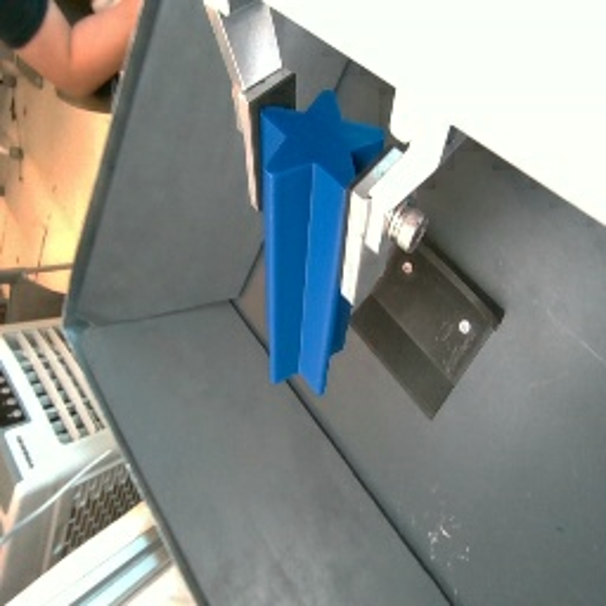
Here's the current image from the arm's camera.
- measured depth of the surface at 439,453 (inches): 16.2
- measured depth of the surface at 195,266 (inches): 20.6
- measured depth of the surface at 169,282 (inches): 20.9
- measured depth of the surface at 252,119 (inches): 5.3
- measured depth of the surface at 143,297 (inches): 21.1
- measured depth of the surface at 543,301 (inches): 13.9
